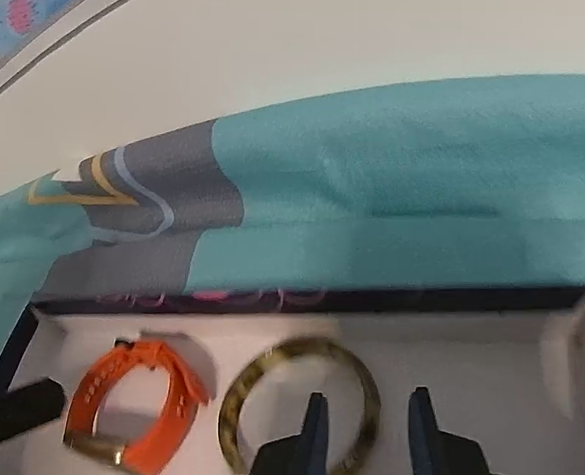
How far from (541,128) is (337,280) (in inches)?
4.50

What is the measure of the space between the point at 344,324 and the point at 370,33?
0.445 ft

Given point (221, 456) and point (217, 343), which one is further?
point (217, 343)

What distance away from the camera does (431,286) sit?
13.4 centimetres

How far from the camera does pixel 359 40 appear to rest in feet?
0.653

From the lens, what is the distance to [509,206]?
0.647 feet

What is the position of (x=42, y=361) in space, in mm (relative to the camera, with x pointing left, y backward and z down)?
(158, -238, 69)

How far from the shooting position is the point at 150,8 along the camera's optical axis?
220 millimetres

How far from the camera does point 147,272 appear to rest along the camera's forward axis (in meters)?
0.249

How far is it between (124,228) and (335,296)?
0.803 feet

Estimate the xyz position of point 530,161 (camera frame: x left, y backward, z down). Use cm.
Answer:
(-10.8, -18.3, -3.8)

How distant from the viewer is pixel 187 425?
16.5 cm

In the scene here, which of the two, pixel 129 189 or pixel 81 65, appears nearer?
pixel 81 65

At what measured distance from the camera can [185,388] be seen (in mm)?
167

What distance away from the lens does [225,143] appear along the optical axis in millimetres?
251

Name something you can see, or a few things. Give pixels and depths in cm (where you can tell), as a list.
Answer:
- tortoiseshell bangle (243, 388)
- teal-and-grey blanket (436, 172): 20.8 cm

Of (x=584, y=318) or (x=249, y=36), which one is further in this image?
(x=249, y=36)

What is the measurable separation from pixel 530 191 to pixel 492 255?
49mm
